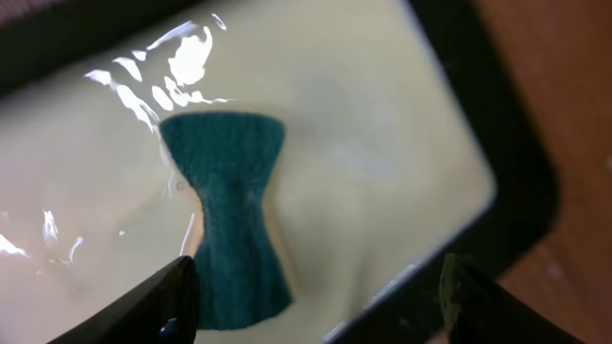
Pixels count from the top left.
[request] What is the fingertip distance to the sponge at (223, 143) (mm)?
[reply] about 65 millimeters
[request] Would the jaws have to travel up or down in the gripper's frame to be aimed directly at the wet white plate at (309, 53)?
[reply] up
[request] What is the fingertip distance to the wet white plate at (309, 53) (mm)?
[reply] about 116 millimeters
